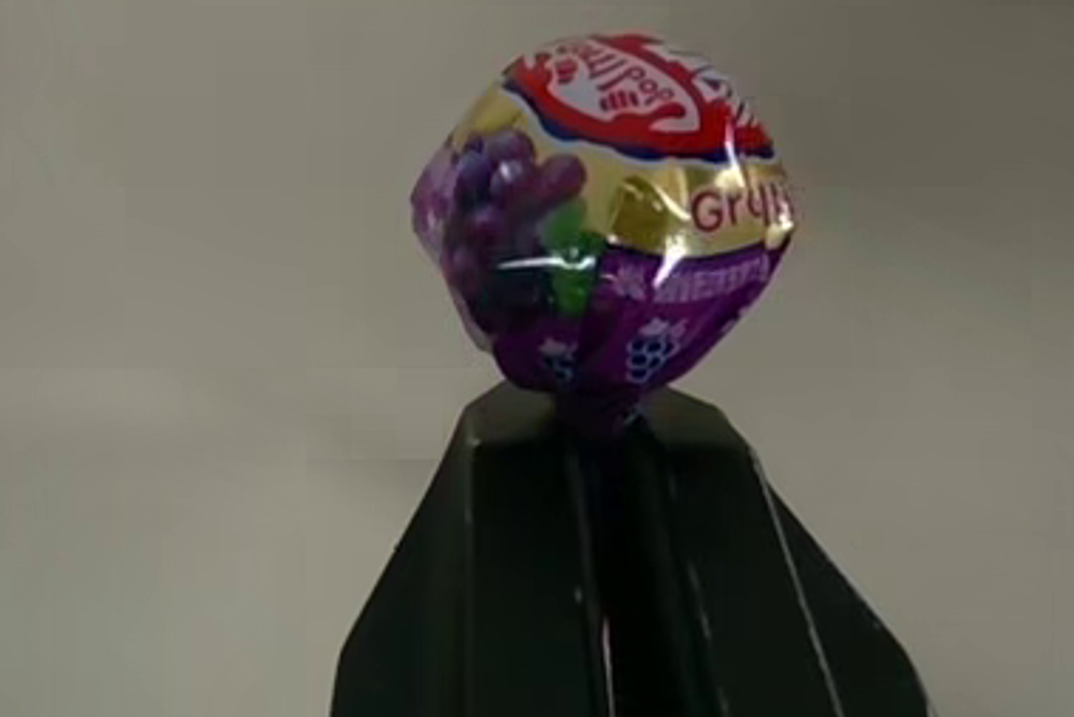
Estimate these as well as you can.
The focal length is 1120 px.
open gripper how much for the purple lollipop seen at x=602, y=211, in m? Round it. approximately 0.03 m
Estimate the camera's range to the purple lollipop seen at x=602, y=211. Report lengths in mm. approximately 75 mm
